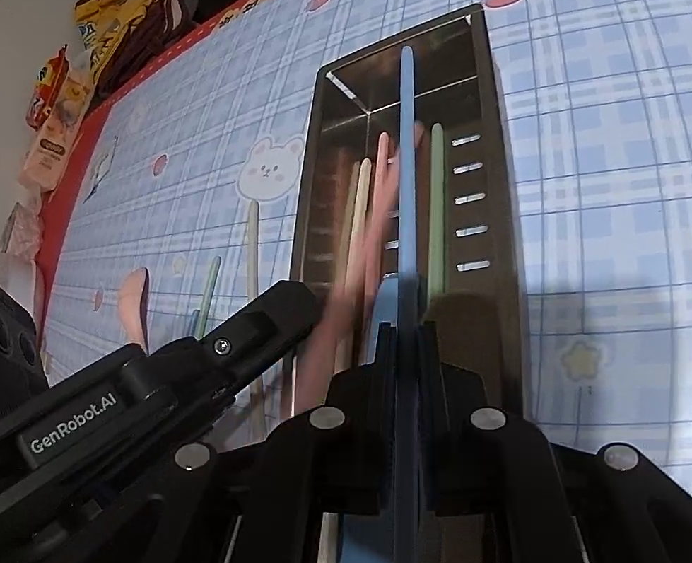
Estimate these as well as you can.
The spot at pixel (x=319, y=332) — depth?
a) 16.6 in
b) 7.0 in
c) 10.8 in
b
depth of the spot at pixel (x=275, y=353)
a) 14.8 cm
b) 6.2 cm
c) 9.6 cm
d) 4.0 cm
a
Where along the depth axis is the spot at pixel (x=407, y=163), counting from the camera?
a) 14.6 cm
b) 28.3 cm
a
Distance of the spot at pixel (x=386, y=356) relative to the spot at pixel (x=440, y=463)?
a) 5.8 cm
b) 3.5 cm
b
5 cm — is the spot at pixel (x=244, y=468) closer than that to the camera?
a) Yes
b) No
b
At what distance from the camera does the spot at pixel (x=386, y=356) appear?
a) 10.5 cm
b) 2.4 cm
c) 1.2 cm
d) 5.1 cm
a
